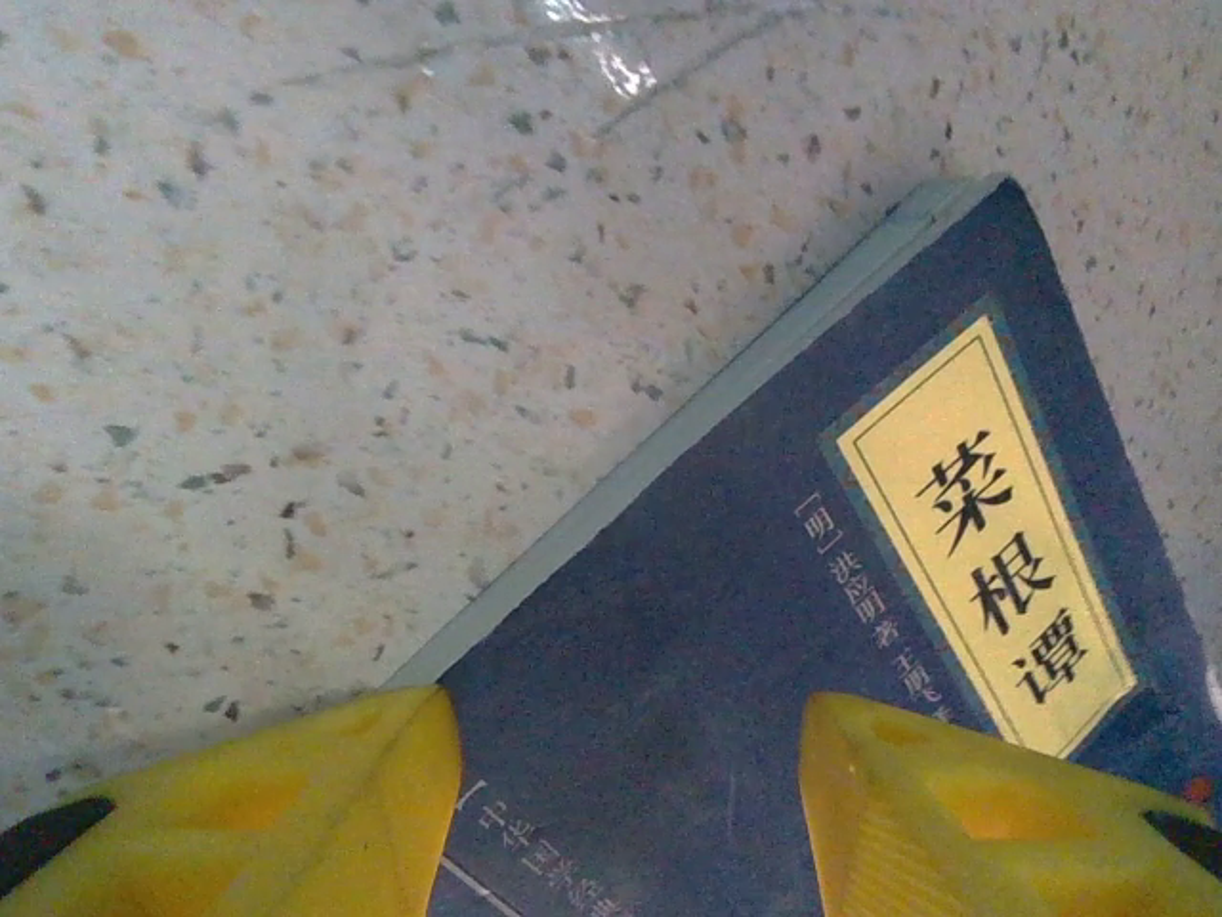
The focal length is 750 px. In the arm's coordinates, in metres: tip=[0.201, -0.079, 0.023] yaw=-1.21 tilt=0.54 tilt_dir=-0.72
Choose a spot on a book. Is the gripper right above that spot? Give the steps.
Book: at (892, 511)
Where the gripper would land: (597, 704)
Gap right in the image ≈ 0.048 m
Gap up in the image ≈ 0.020 m
Image right, in the arm's axes = (cos(yaw), sin(yaw)) = (cos(-1.21), sin(-1.21)) = (0.353, -0.936)
Image up, in the arm's axes = (-sin(yaw), cos(yaw)) = (0.936, 0.353)
Move = gap right · image right + gap up · image up = 0.048 · (0.353, -0.936) + 0.020 · (0.936, 0.353) = (0.036, -0.038) m
Target = tip + move = (0.201, -0.079) + (0.036, -0.038) = (0.237, -0.117) m
Length of the move = √(0.036² + (-0.038)²) = 0.052 m
Lined up (within 0.02 m)? 0.052 ≥ 0.02, so no
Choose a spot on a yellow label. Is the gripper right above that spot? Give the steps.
Yellow label: at (944, 457)
Where the gripper would land: (597, 704)
Gap right in the image ≈ 0.057 m
Gap up in the image ≈ 0.029 m
Image right, in the arm's axes = (cos(yaw), sin(yaw)) = (cos(-1.21), sin(-1.21)) = (0.353, -0.936)
Image up, in the arm's axes = (-sin(yaw), cos(yaw)) = (0.936, 0.353)
Move = gap right · image right + gap up · image up = 0.057 · (0.353, -0.936) + 0.029 · (0.936, 0.353) = (0.047, -0.043) m
Target = tip + move = (0.201, -0.079) + (0.047, -0.043) = (0.248, -0.122) m
Length of the move = √(0.047² + (-0.043)²) = 0.064 m
Lined up (within 0.02 m)? 0.064 ≥ 0.02, so no
